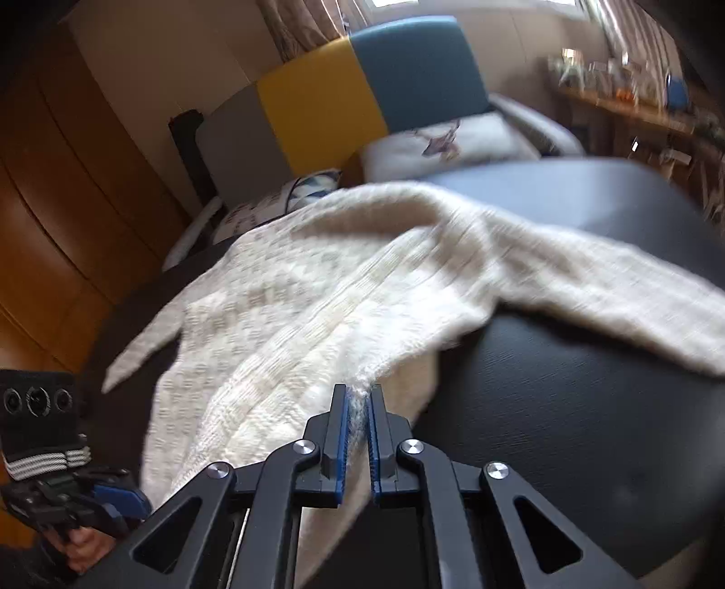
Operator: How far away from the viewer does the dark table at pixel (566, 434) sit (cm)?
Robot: 14.7 centimeters.
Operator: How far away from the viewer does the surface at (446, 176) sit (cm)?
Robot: 40.3 centimeters.
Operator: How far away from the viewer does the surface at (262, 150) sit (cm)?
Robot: 87.9 centimeters.
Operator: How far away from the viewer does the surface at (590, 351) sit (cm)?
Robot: 17.1 centimeters.
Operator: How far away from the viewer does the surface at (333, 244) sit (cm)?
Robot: 36.5 centimeters.
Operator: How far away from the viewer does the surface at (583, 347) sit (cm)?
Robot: 17.6 centimeters.
